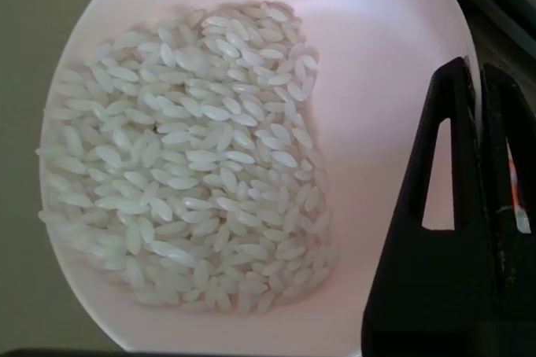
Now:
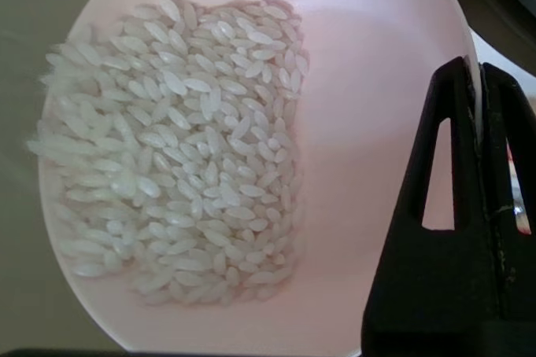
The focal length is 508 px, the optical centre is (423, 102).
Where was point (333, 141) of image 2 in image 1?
[352, 227]
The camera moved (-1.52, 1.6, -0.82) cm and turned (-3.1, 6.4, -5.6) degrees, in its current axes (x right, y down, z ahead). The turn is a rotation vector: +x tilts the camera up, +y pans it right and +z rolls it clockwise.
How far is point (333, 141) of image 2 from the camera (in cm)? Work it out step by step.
In image 1: (352, 227)
Lens distortion: small
Without the rotation = (352, 227) rotated by (3.1, -6.4, 5.6) degrees = (283, 190)
Disparity in x = 283 - 333 = -50 px
Pixels from centre = 283 - 423 = -140 px
Depth = (focal length * move right - pixels from centre * move ahead) / disparity = (508 * (-1.52) - (-140) * (-0.82)) / (-50) = (-772.16 - 114.8) / (-50) = -886.96 / (-50) = 17.7 cm
